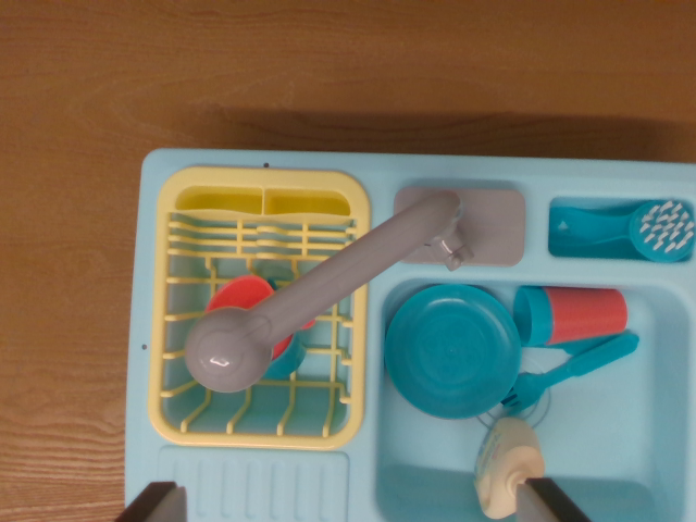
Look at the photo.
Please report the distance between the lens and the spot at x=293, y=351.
The camera is 44.6cm from the spot at x=293, y=351.
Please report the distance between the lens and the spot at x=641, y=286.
The camera is 43.8cm from the spot at x=641, y=286.
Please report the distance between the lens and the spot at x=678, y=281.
The camera is 42.6cm from the spot at x=678, y=281.
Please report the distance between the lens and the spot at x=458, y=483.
The camera is 48.9cm from the spot at x=458, y=483.
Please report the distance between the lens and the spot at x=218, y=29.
The camera is 55.5cm from the spot at x=218, y=29.
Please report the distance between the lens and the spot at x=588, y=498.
The camera is 48.5cm from the spot at x=588, y=498.
